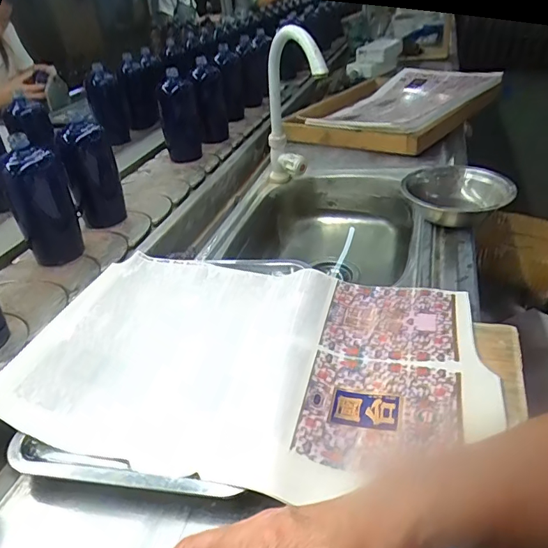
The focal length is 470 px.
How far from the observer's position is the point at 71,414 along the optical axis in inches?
19.13

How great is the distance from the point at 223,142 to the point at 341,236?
1.452 ft

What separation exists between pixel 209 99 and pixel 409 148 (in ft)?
1.57

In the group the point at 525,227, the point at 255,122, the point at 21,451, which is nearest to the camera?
the point at 21,451

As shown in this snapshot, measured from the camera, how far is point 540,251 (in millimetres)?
1101

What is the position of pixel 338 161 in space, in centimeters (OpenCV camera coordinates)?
(14.4, -25.1, 104.8)

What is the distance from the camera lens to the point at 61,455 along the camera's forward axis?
1.453ft

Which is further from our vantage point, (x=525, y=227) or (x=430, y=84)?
(x=430, y=84)

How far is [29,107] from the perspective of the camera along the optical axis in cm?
96.6

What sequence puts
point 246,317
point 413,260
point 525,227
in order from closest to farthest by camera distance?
point 246,317 → point 413,260 → point 525,227

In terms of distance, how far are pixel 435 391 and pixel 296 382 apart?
13.5 cm

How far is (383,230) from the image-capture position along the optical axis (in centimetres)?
88.2

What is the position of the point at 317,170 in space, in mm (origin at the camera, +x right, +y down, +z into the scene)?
(101, -239, 1076)

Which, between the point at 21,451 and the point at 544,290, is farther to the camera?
the point at 544,290

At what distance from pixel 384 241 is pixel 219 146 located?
0.51m

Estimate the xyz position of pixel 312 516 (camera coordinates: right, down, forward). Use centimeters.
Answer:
(2.1, 12.9, 25.0)

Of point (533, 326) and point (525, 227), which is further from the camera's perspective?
point (525, 227)

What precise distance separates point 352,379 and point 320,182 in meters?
0.60

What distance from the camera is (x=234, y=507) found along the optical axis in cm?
39.0

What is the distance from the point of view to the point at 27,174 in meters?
0.67

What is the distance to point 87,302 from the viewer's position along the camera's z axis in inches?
23.97

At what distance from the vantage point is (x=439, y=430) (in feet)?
1.37

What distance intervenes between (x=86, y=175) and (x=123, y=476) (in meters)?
0.56
